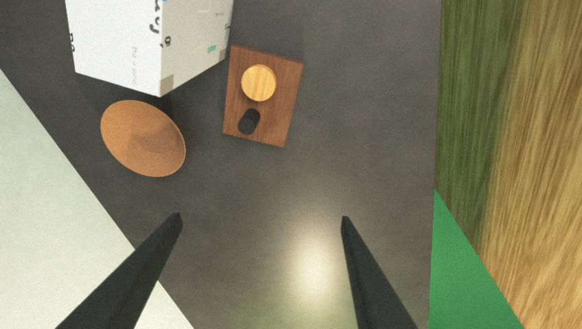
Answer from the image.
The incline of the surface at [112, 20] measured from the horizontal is 0°.
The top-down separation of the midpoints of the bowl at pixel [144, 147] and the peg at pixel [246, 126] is 0.16 m.
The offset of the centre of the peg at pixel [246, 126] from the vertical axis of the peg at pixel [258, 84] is 0.05 m.
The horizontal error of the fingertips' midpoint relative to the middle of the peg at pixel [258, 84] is 0.04 m.
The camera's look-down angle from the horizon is 59°.
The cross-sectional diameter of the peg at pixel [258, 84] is 0.04 m.
